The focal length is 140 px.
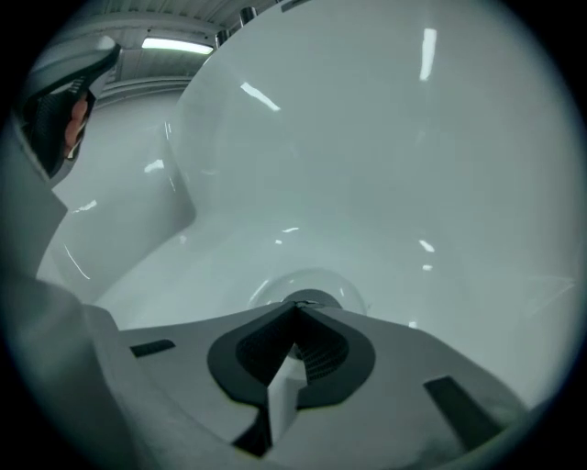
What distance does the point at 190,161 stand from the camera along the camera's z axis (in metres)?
0.39

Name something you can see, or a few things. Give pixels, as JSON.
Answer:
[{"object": "tub floor", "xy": [316, 252]}]

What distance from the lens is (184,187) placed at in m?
0.44

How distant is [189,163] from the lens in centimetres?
39.6

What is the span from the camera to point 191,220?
1.452 feet

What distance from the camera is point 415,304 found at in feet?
0.95

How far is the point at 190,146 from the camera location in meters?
0.36

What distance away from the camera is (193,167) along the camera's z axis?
1.290ft
